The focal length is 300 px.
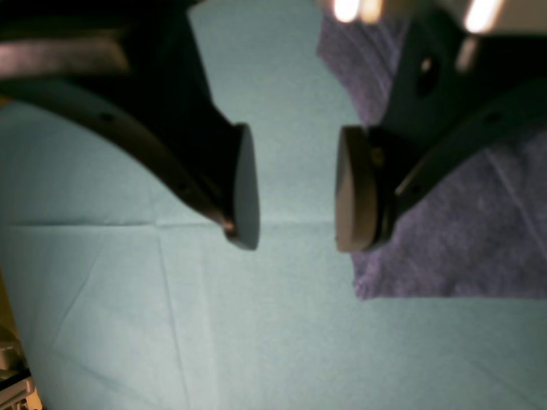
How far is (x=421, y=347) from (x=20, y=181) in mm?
588

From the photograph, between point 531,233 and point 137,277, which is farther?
point 137,277

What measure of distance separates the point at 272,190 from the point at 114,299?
295mm

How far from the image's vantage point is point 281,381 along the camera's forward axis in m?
0.27

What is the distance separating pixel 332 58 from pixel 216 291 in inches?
8.94

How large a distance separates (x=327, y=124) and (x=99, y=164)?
0.948 ft

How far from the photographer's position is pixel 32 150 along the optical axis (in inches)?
18.09

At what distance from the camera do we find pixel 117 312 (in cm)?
41.2

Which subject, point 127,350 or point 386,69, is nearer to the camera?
point 386,69

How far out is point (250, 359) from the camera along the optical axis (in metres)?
0.29

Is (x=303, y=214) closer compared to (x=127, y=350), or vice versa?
(x=303, y=214)

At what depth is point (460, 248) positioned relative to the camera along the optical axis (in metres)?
0.16

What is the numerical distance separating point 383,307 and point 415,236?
66 millimetres

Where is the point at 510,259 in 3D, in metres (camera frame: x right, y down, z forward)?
(0.124, 0.029, 0.152)

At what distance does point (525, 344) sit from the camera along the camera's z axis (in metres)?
0.16

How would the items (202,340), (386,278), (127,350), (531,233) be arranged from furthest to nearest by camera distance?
(127,350), (202,340), (386,278), (531,233)

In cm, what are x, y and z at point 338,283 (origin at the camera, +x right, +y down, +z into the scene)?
(4.8, 5.9, 22.1)

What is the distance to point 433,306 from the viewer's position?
0.18 metres

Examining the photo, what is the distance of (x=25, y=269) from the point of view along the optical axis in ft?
1.85

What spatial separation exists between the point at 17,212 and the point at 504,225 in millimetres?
661

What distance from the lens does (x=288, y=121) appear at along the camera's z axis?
0.22 metres

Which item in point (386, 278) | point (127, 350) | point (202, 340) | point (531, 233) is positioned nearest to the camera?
point (531, 233)

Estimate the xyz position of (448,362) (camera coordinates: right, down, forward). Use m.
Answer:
(0.111, 0.100, 0.186)
